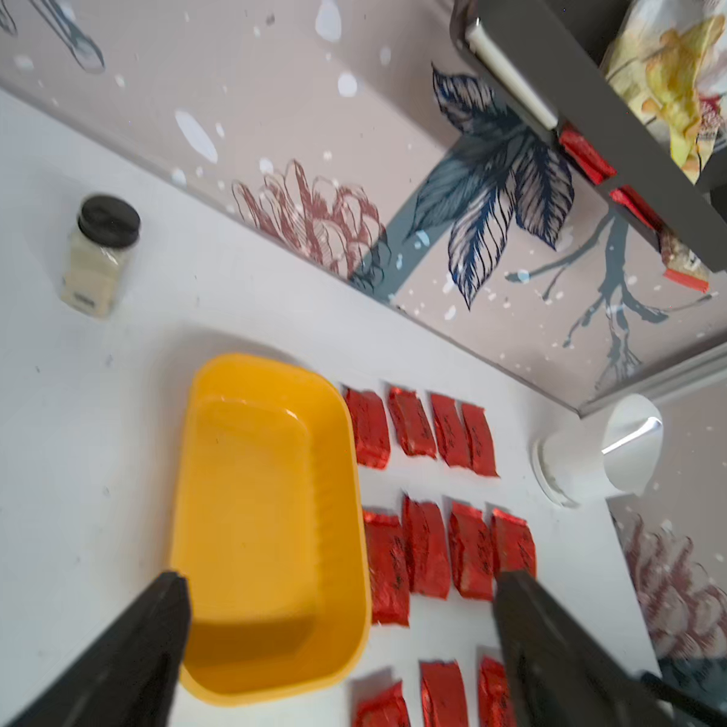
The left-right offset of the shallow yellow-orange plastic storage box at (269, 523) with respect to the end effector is 71 millimetres to the left.
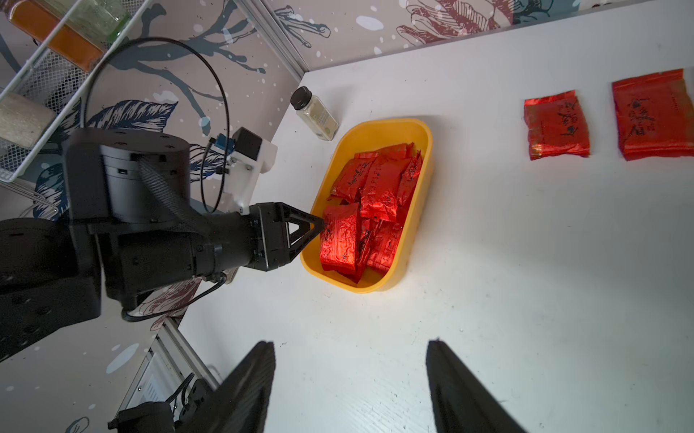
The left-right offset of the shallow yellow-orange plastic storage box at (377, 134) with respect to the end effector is 46 millimetres to the right.
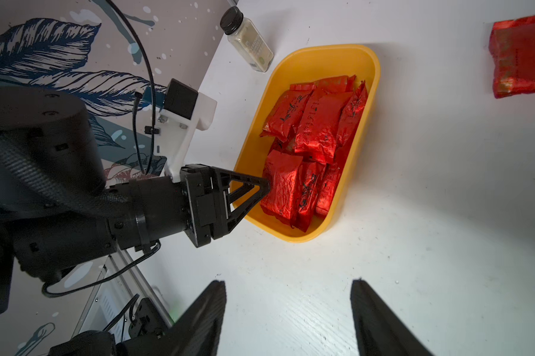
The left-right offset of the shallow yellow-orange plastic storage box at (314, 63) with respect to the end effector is 39 millimetres to the right.
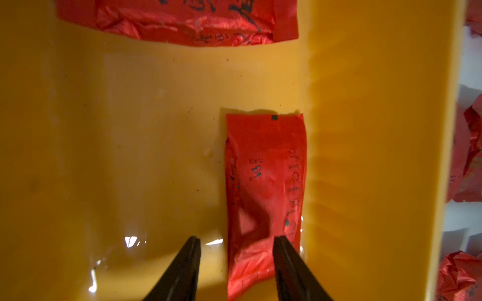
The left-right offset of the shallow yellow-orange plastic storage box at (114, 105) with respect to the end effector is 59 millimetres to the left.
